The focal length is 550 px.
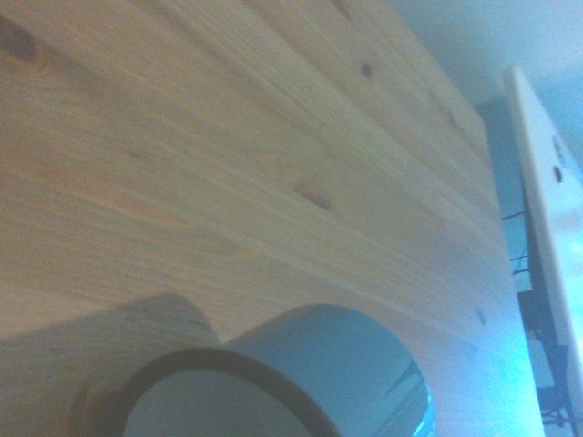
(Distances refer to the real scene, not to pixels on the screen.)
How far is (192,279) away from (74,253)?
0.178 ft

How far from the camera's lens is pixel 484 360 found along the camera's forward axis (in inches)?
18.59

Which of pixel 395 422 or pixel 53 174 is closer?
pixel 395 422

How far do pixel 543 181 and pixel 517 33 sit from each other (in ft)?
0.98

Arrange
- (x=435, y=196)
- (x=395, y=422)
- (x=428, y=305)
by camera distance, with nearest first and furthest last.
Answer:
(x=395, y=422) → (x=428, y=305) → (x=435, y=196)

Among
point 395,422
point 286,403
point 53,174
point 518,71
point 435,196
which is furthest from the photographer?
point 518,71

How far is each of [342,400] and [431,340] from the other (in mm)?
269

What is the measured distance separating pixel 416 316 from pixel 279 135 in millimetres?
170

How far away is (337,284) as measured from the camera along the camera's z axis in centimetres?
32.1

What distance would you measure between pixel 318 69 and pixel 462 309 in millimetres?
235

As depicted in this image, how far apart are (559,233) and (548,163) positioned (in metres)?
0.15

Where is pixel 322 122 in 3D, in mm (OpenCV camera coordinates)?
(22, -68, 363)

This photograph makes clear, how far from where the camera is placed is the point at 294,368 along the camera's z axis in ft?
0.49

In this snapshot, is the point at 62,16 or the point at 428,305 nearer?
the point at 62,16

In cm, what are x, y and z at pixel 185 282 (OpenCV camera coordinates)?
(-4.3, 2.4, 22.7)

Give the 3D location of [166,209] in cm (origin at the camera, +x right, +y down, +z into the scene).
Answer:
(-5.1, -0.6, 23.0)

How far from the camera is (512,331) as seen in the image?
0.56 meters

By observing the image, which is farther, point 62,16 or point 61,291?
point 62,16

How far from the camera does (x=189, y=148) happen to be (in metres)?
0.25

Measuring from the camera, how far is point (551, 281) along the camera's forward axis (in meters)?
0.76

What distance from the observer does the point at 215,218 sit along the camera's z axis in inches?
9.97

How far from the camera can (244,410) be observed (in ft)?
0.48

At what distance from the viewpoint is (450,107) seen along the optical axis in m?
0.61
